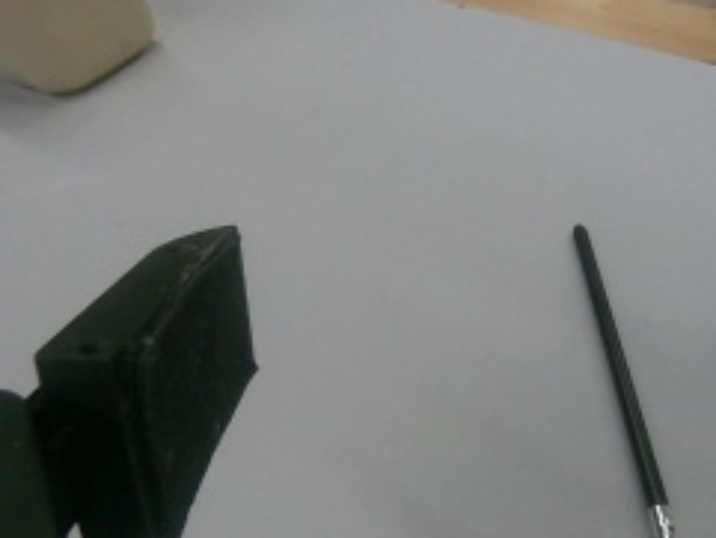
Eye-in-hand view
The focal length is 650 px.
Q: What is the depth value of the thin black brush at (x=622, y=373)? A rough figure will do. Use a full sentence.
A: The depth at the thin black brush at (x=622, y=373) is 196 mm.
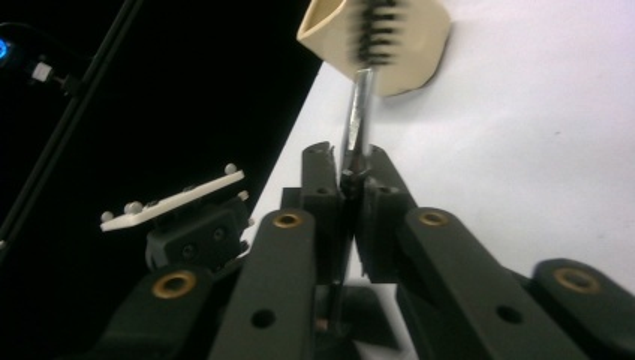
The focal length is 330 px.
Q: What is the depth value of the cream cup at (x=420, y=45)? A rough figure will do. Use a full sentence.
A: The depth at the cream cup at (x=420, y=45) is 267 mm.
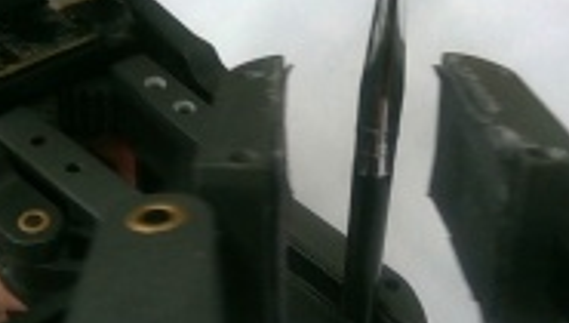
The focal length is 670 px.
Q: What is the depth value of the stem at (x=373, y=118)? A rough figure will do. Use a full sentence.
A: The depth at the stem at (x=373, y=118) is 93 mm.
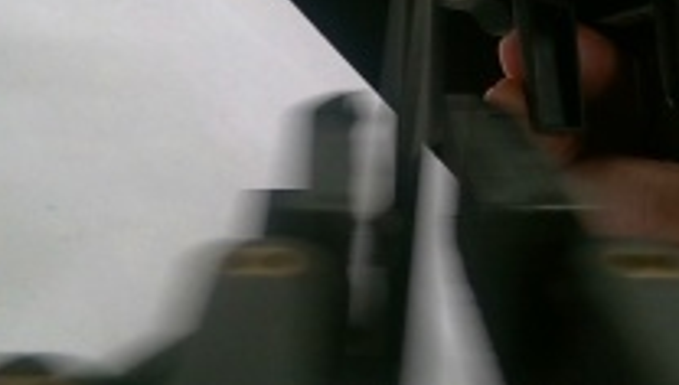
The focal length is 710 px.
Q: What is the depth value of the spot at pixel (x=151, y=334)? A rough figure will do. Use a full sentence.
A: The depth at the spot at pixel (x=151, y=334) is 196 mm.
